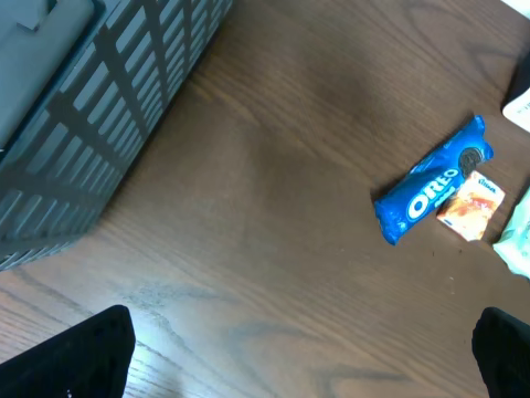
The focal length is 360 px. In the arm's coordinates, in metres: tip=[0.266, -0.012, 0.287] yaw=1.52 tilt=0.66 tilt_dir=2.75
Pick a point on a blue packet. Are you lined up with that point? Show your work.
Blue packet: pixel (435, 178)
Going straight down, the gripper lands at: (229, 273)
Gap right in the picture: about 0.225 m
Gap up in the picture: about 0.110 m
Picture right, in the arm's axes = (cos(yaw), sin(yaw)) = (cos(1.52), sin(1.52)) = (0.051, 0.999)
Picture up, in the arm's axes = (-sin(yaw), cos(yaw)) = (-0.999, 0.051)
Move = gap right * picture right + gap up * picture up = 0.225 * (0.051, 0.999) + 0.110 * (-0.999, 0.051) = (-0.098, 0.230) m
Target = tip + move = (0.266, -0.012) + (-0.098, 0.230) = (0.168, 0.218) m
Distance to move = sqrt((-0.098)^2 + 0.230^2) = 0.250 m
Lined up (within 0.02 m)? 0.250 >= 0.02, so no
